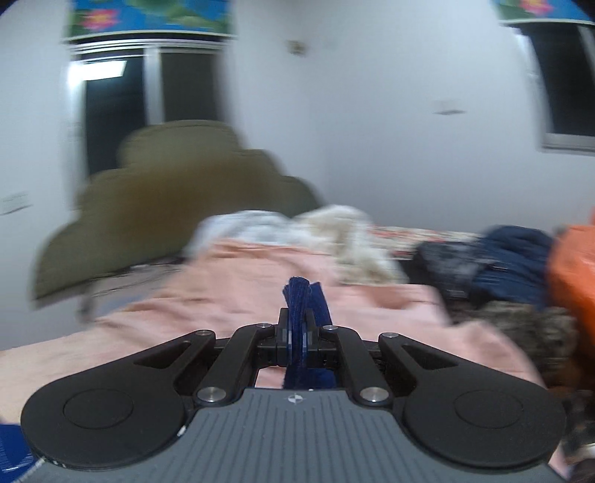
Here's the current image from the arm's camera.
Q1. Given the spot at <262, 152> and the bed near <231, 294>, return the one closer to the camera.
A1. The bed near <231, 294>.

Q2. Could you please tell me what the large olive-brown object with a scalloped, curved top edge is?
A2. It appears to be the padded headboard of a bed.

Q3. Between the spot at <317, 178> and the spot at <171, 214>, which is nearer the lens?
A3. The spot at <171, 214>.

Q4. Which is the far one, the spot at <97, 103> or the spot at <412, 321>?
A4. The spot at <97, 103>.

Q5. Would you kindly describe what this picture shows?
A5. A gripper holds a piece of dark blue fabric in a bedroom, with a blurry pink-covered bed, piles of clothes and bedding, and windows with colourful floral valances behind it.

